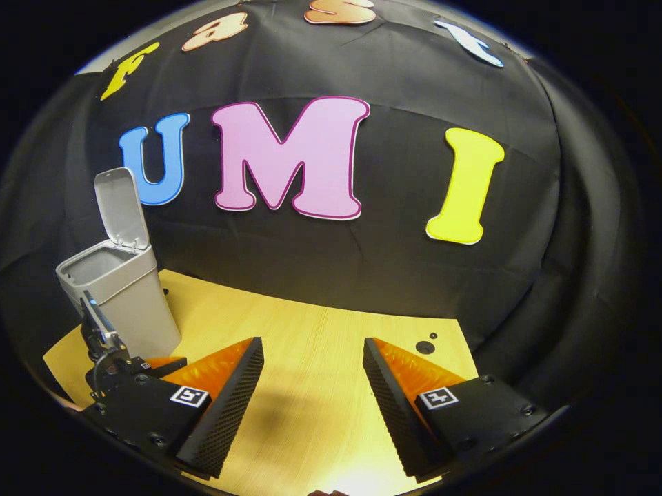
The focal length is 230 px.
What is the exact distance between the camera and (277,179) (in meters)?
0.441

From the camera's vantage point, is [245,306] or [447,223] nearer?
[447,223]

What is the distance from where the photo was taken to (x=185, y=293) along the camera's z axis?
0.611 m

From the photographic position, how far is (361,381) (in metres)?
0.397

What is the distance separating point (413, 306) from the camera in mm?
579

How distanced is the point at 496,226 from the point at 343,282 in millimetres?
431

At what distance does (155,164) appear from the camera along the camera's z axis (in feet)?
1.429

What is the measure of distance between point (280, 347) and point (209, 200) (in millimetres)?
457

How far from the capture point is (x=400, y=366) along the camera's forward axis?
0.102 meters

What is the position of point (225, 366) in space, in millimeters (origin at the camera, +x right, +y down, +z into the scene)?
(-56, 73, 94)

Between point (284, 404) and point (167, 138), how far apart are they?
778 millimetres

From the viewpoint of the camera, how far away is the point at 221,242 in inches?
22.00

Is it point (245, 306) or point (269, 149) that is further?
point (245, 306)

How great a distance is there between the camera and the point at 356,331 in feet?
1.808

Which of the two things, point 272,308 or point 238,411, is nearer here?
point 238,411

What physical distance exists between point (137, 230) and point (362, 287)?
554mm

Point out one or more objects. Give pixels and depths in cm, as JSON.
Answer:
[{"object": "bin", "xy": [124, 296], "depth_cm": 24.7}]

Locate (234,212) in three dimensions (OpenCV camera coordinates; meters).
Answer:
(-0.234, -0.101, 0.500)
